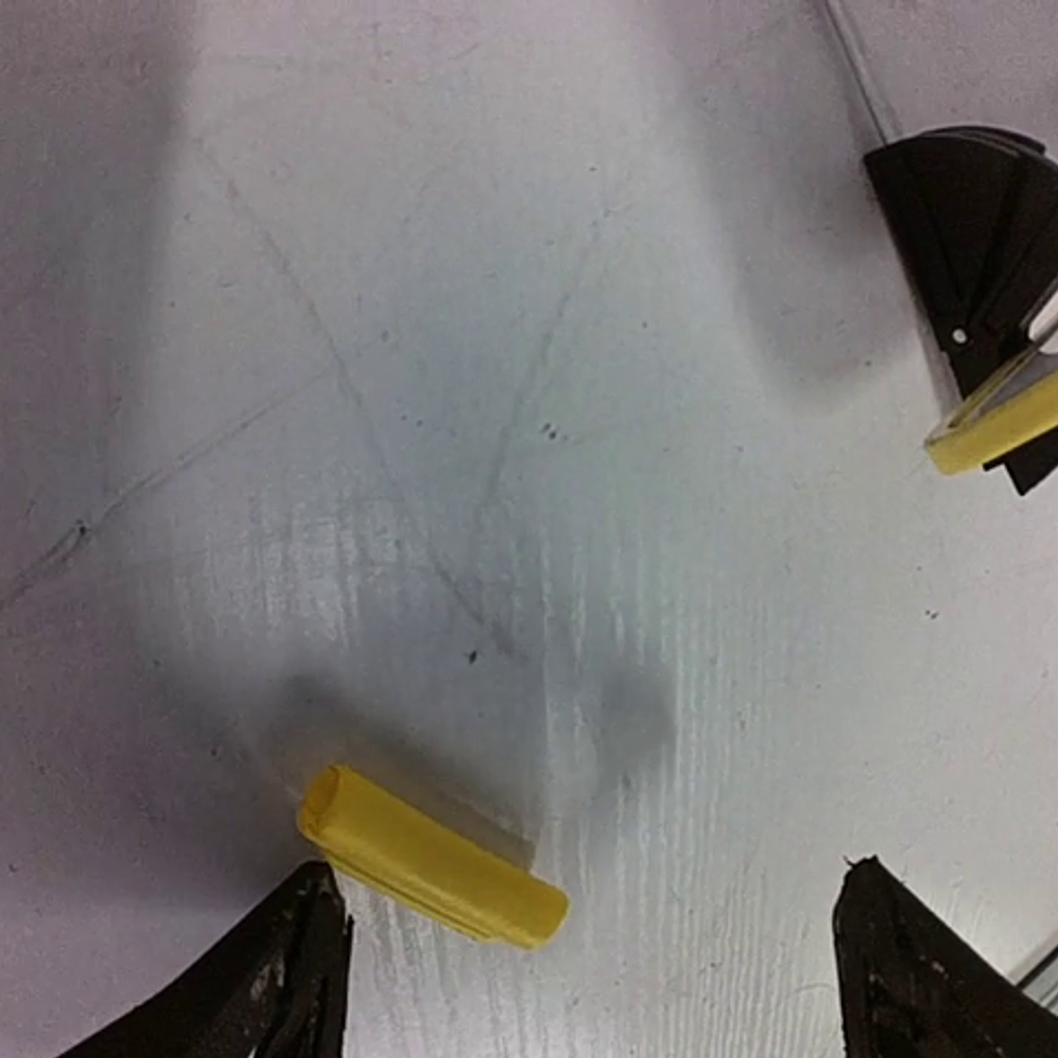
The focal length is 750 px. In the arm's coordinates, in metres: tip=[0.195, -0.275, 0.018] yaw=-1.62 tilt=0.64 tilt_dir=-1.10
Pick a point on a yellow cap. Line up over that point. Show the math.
Yellow cap: at (368, 831)
Where the gripper would land: (530, 833)
Error right in the picture ~ -0.028 m
Error up in the picture ~ 0.013 m
Picture right, in the arm's axes = (cos(yaw), sin(yaw)) = (cos(-1.62), sin(-1.62)) = (-0.049, -0.999)
Picture up, in the arm's axes = (-sin(yaw), cos(yaw)) = (0.999, -0.049)
Move = error right * picture right + error up * picture up = -0.028 * (-0.049, -0.999) + 0.013 * (0.999, -0.049) = (0.014, 0.027) m
Goal = tip + move = (0.195, -0.275) + (0.014, 0.027) = (0.209, -0.248) m
Length of the move = sqrt(0.014**2 + 0.027**2) = 0.030 m
Lined up before moving (within 0.02 m)? 0.030 >= 0.02, so no
